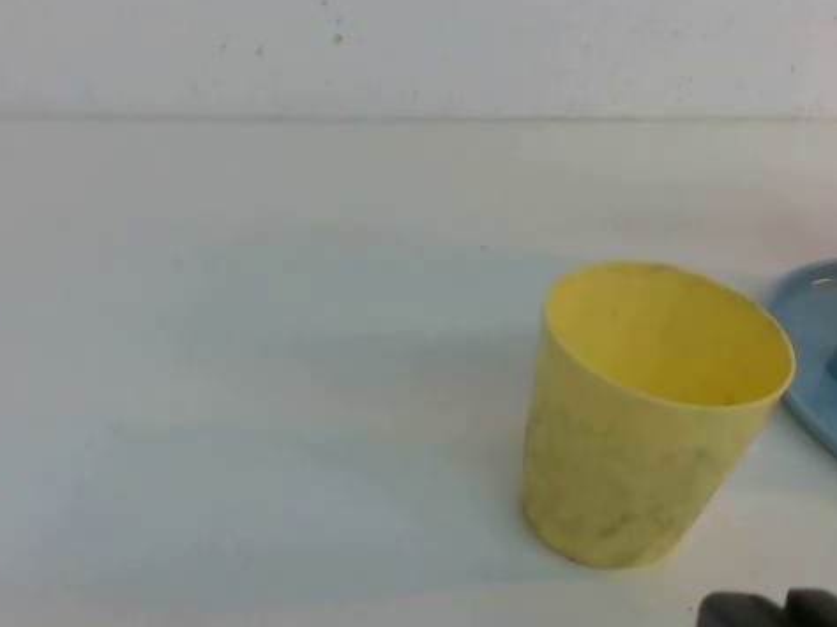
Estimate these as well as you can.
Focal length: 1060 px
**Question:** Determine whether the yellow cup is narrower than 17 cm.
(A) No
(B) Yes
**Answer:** (B) Yes

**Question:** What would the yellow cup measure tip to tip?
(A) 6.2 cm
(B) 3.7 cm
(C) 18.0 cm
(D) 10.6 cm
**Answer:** (D) 10.6 cm

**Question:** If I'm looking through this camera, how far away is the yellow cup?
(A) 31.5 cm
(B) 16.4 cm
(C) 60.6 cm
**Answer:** (A) 31.5 cm

